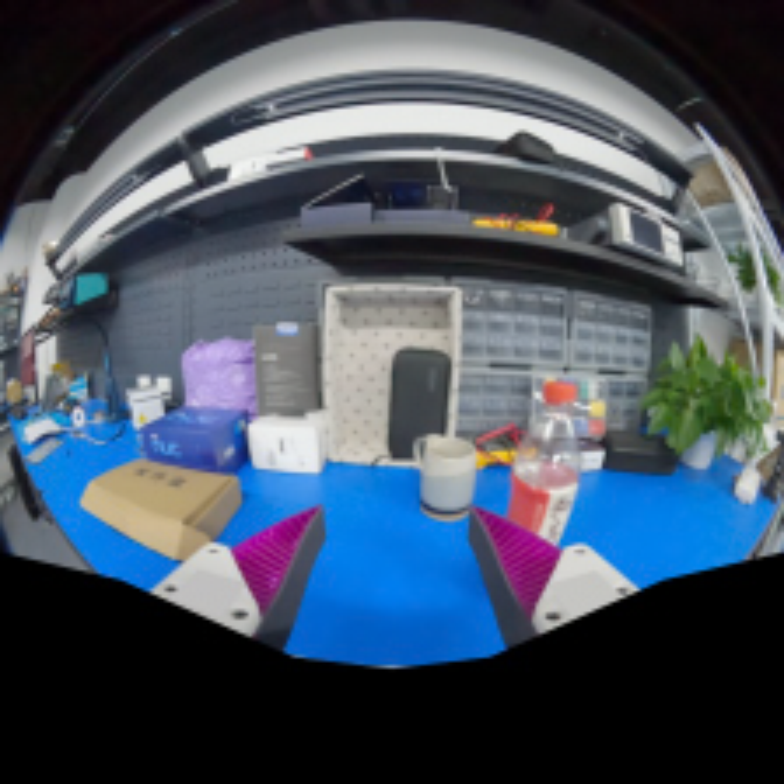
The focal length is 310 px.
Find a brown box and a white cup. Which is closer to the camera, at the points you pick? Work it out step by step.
Brown box: pixel (169, 509), depth ≈ 27.8 cm
White cup: pixel (446, 467), depth ≈ 39.8 cm
Depths: 27.8 < 39.8
Answer: brown box
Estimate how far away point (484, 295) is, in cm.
60.7
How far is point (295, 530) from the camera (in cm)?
12.5
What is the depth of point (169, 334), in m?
0.866
